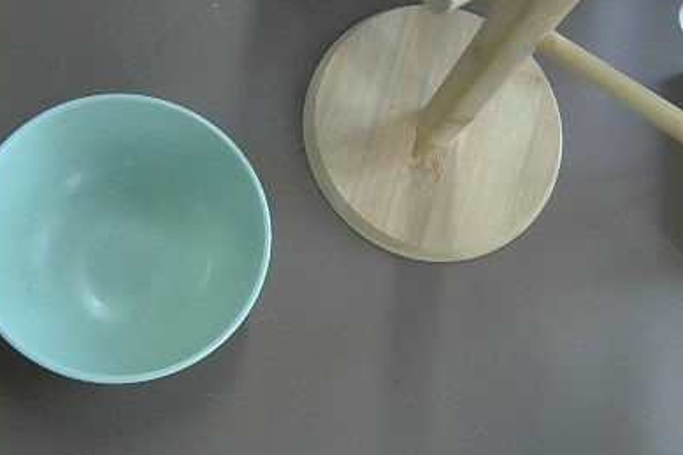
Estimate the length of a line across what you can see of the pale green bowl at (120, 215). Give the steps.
True span ≈ 13.2 cm
Edges: (117, 95), (117, 382)
Span in the image = 382 − 95 = 287 px
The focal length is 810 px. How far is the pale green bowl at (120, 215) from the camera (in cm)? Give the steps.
Depth = focal length × true span ÷ span in the image = 810 × 13.2 ÷ 287 = 37.3 cm
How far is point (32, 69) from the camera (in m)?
0.431
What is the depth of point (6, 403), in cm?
39.8
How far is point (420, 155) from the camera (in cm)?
44.9
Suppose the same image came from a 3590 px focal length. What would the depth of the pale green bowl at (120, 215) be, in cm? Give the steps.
Depth = focal length × true span ÷ span in the image = 3590 × 13.2 ÷ 287 = 165.1 cm
